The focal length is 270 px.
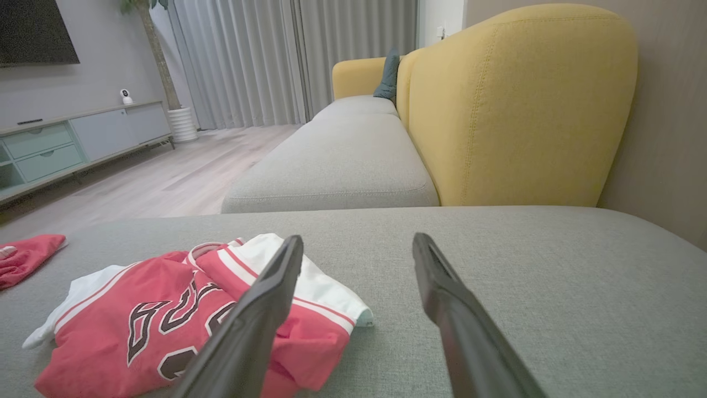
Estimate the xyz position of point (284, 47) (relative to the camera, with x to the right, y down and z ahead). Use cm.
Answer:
(-84.7, -212.7, 329.4)

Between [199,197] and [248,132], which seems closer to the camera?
[199,197]

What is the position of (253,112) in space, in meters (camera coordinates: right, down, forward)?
(-1.367, -1.479, 3.678)

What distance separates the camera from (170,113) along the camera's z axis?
290.3cm

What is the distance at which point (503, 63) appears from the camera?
45.6cm

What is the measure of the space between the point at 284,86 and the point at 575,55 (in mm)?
3619

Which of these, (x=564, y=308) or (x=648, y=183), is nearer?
(x=564, y=308)

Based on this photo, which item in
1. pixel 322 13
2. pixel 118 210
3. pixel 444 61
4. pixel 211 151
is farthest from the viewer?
pixel 322 13

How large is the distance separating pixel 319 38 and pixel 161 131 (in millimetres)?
2086

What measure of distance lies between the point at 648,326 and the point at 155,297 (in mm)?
448

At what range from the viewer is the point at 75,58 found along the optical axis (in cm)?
205.9

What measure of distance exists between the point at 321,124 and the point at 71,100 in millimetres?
2380

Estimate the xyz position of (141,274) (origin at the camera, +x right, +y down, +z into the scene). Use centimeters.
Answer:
(-22.4, 5.6, 28.2)

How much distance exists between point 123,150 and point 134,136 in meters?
0.187

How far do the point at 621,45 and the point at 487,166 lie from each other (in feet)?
0.912

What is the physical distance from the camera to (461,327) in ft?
0.225

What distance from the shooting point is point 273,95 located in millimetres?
3555

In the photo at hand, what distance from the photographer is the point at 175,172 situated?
209.2 cm

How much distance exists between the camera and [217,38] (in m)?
3.278

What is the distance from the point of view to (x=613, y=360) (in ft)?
0.670

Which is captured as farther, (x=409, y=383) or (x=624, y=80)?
(x=624, y=80)

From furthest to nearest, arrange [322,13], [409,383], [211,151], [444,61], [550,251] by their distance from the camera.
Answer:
[322,13], [211,151], [444,61], [550,251], [409,383]

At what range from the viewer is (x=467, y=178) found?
1.860 ft
